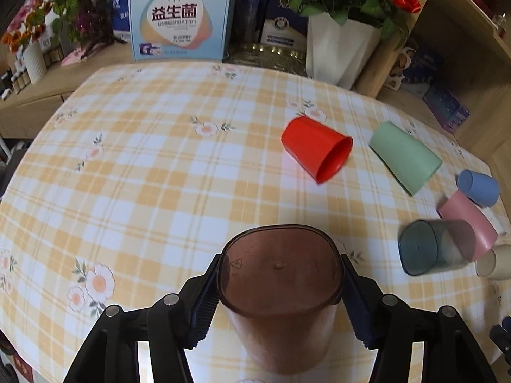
the red cup at (317, 147), width
Report lengths in cm. Digits only.
=> 5.3
Of the brown cup at (280, 276) and the red cup at (317, 147), which has the smaller depth?
=> brown cup
